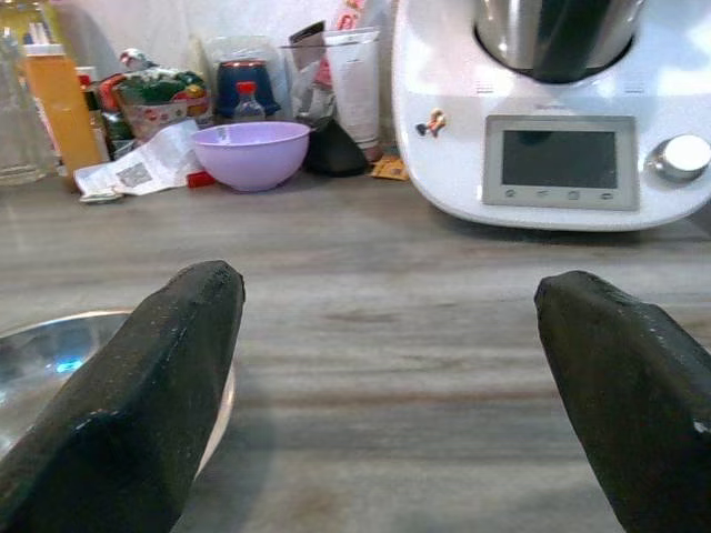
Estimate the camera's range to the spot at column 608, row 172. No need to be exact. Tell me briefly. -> 14 inches or so.
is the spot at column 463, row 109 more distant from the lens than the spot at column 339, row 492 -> yes
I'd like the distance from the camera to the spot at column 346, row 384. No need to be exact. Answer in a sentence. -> The depth is 9 inches.
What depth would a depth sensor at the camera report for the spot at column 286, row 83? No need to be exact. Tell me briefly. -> 24 inches.
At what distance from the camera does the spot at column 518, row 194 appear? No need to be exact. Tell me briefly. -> Roughly 14 inches from the viewpoint.
